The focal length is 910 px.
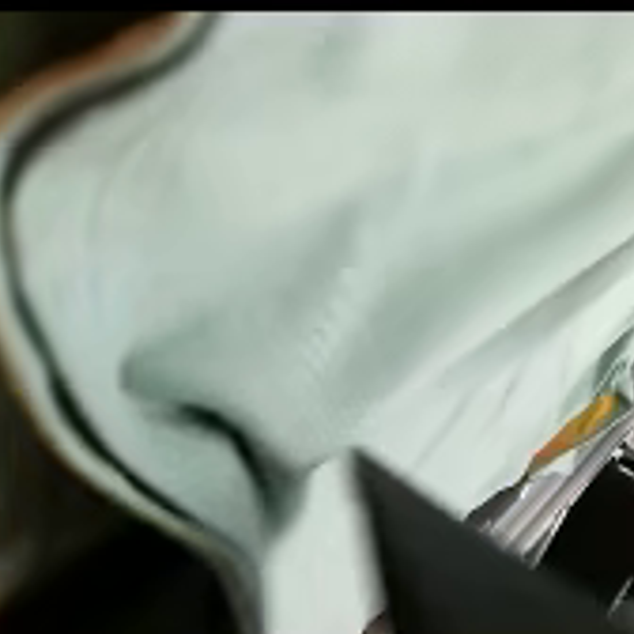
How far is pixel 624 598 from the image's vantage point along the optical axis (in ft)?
2.541

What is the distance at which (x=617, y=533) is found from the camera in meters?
0.767

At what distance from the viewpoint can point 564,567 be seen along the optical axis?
794mm

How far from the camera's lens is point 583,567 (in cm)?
78.2

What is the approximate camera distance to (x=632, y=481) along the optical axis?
31.49 inches
